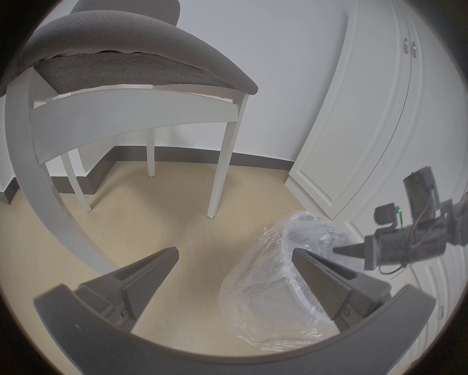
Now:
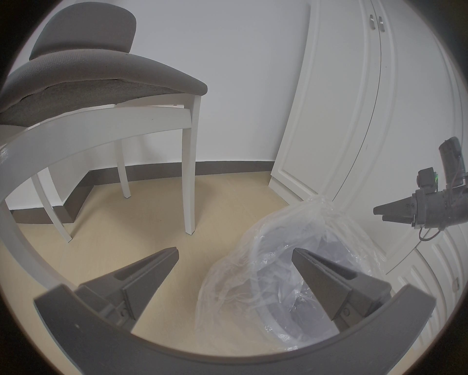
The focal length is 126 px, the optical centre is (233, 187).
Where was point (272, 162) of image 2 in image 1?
[291, 163]
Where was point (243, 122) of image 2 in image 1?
[271, 120]
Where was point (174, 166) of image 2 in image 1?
[200, 152]
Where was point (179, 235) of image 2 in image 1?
[200, 218]
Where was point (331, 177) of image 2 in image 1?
[346, 186]
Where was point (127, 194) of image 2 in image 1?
[152, 173]
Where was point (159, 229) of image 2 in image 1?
[182, 210]
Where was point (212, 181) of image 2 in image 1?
[232, 172]
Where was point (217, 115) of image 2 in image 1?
[247, 109]
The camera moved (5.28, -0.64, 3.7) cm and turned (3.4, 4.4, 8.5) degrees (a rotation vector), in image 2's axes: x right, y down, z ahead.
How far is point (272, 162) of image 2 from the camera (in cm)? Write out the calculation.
In image 1: (291, 163)
Lens distortion: small
With the camera's turn undone = (291, 163) rotated by (-3.4, -4.4, -8.5) degrees = (276, 164)
Disparity in x = 276 - 272 = 4 px, too small to triangulate
Estimated depth ~ 102.6 cm
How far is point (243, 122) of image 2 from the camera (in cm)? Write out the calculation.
In image 1: (271, 120)
Lens distortion: too large to triangulate
Estimated depth ~ 71.8 cm
